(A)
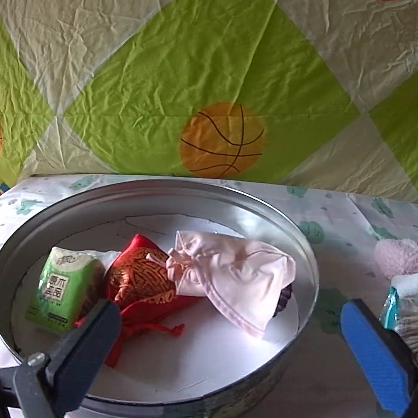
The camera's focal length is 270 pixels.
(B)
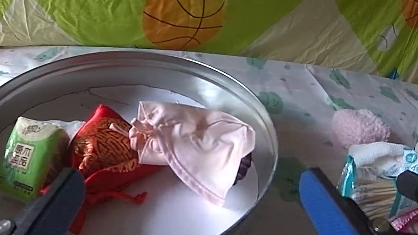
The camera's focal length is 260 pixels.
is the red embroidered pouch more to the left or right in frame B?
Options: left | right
left
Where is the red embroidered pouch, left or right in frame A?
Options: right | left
left
